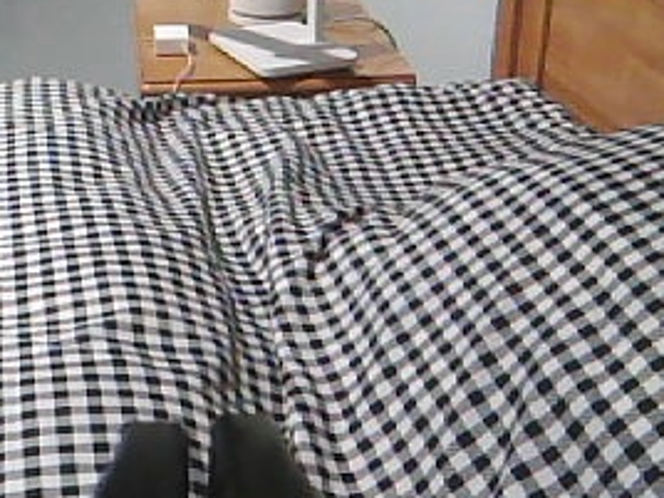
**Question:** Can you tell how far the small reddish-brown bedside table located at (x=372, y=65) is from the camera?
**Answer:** Looks like 70.3 in.

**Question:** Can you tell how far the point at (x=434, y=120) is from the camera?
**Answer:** Looks like 57.7 in.

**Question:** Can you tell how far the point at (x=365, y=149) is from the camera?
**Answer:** Looks like 54.4 in.

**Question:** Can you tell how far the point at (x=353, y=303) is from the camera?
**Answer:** Looks like 38.9 in.

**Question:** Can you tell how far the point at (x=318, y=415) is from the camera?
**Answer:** Looks like 35.3 in.

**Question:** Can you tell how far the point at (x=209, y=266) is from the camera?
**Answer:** Looks like 41.2 in.

